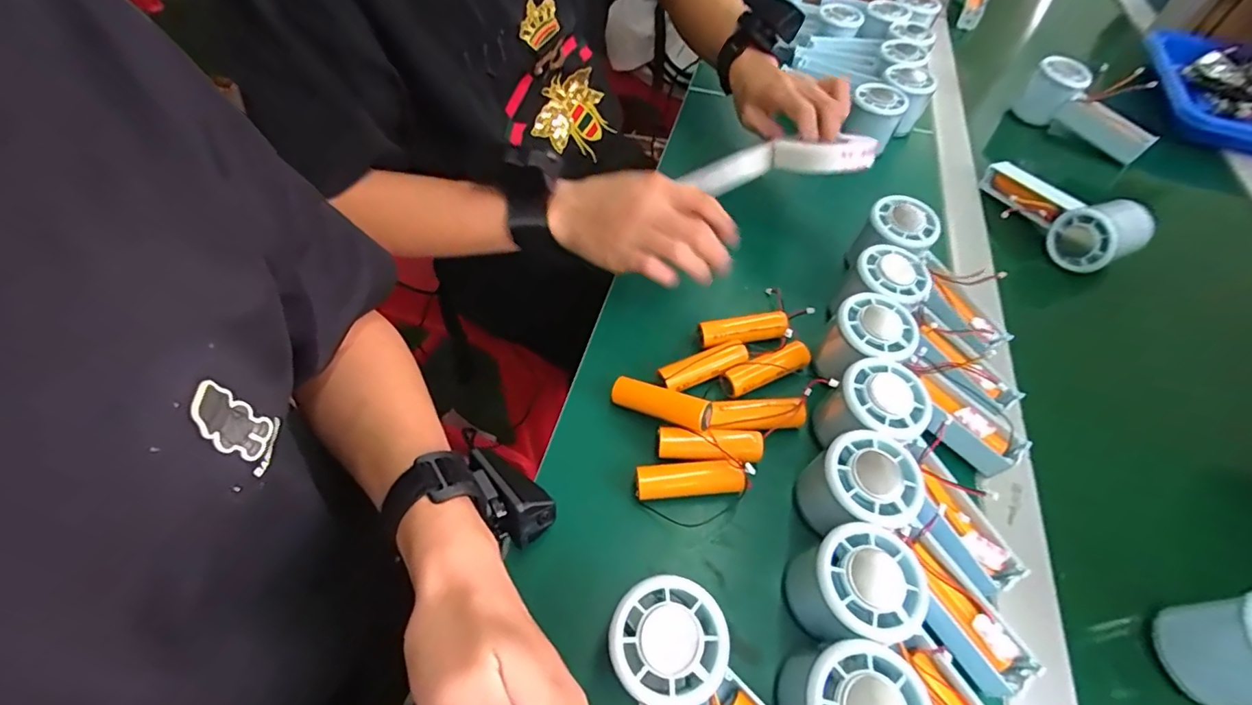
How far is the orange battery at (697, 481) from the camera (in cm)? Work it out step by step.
Endpoints: (635, 484), (745, 474)
Physical size ≈ 7.3 cm
Size in pixels = √((745 - 635)² + (484 - 474)²) = 110 px
Focal length ≈ 530 px
Distance = focal length × physical size / size in pixels = 530 × 7.3 / 110 = 35.2 cm
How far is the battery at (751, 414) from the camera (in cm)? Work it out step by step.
Endpoints: (709, 416), (806, 413)
Physical size ≈ 6.9 cm
Size in pixels = √((806 - 709)² + (416 - 413)²) = 97 px
Distance = focal length × physical size / size in pixels = 530 × 6.9 / 97 = 37.7 cm
